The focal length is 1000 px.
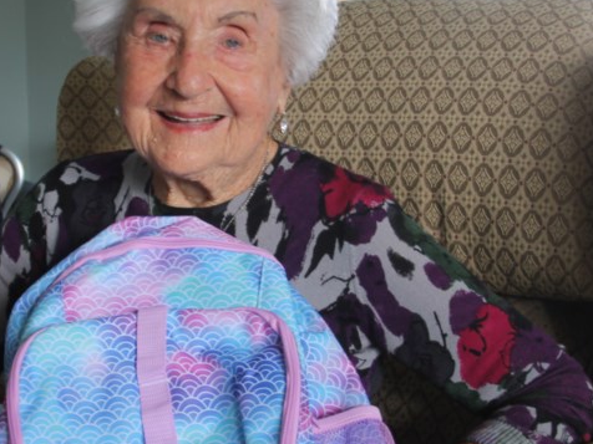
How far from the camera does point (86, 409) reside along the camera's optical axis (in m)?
0.86

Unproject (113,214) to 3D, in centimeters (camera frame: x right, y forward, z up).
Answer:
(-22, 118, 1)

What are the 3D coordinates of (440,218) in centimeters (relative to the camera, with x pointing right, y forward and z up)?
(18, 132, 0)

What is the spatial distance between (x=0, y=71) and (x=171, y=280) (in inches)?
158

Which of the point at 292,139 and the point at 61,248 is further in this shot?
the point at 292,139

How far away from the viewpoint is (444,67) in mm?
1352

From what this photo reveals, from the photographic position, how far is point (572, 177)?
124 centimetres

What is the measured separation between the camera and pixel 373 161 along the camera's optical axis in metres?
1.36

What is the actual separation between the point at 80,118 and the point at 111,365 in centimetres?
70

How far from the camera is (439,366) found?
1.09 metres

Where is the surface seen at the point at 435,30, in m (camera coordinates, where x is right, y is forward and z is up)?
(0.18, 1.39, 0.26)

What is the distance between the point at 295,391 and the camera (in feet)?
2.82

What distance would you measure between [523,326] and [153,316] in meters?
0.41

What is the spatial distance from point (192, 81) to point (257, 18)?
11 cm

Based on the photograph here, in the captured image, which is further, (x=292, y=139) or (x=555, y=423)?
(x=292, y=139)

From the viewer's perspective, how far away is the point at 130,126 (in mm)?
1138

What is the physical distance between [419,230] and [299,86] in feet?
0.98

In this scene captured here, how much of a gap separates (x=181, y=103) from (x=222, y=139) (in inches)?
2.4

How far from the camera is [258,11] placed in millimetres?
1137

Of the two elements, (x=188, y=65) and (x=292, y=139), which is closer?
(x=188, y=65)

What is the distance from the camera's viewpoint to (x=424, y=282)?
109 centimetres
